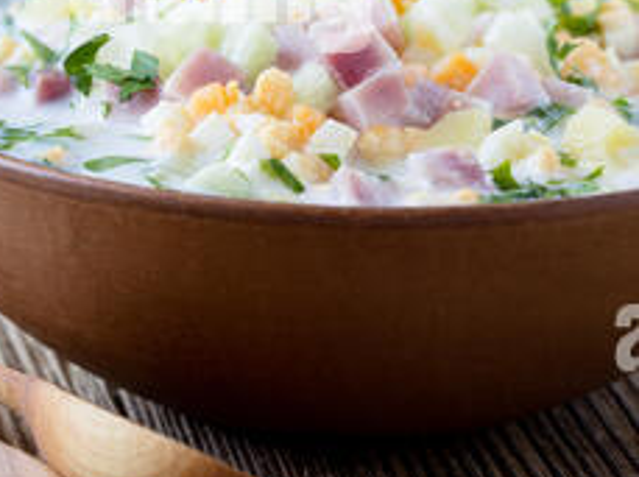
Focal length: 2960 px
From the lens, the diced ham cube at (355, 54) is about 56.5 centimetres away.
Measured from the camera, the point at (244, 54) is 57.4 centimetres away.
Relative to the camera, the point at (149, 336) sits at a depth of 54.3 centimetres.
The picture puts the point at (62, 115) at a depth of 57.8 centimetres.
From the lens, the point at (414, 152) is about 55.0 centimetres away.
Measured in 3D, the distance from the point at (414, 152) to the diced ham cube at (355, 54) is 2.6 centimetres.
